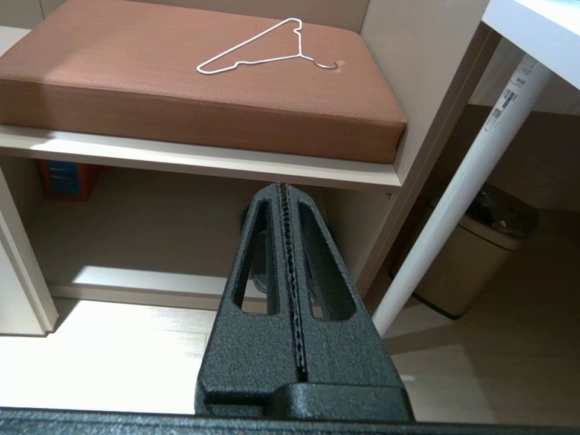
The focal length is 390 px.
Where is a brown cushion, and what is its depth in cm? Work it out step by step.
Location: (98, 76)
Endpoints: (2, 56), (392, 95)
Size in pixels = √((392 - 2)² + (95 - 56)²) = 392 px
True size ≈ 65.8 cm
Depth = focal length × true size / size in pixels = 390 × 65.8 / 392 = 65.5 cm
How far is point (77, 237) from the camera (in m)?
0.943
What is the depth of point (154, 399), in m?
0.757
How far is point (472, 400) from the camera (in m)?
0.815
